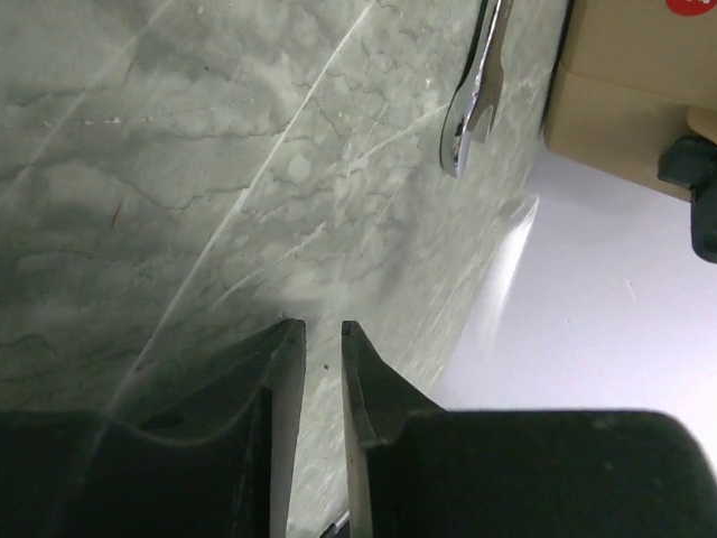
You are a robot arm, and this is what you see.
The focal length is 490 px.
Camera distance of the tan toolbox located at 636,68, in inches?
12.9 inches

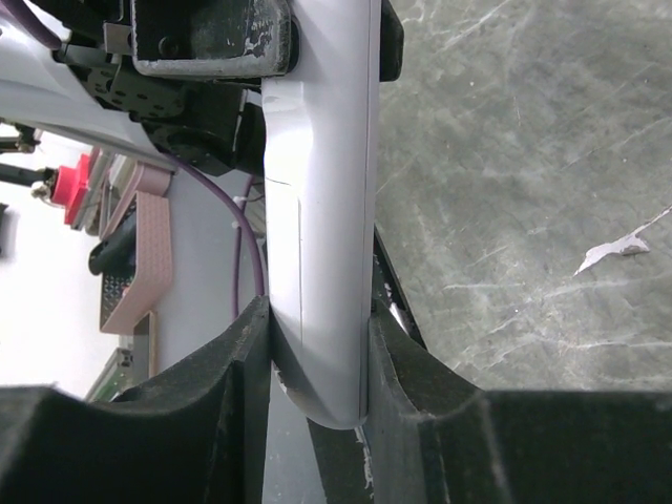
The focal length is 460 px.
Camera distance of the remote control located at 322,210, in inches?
4.5 inches

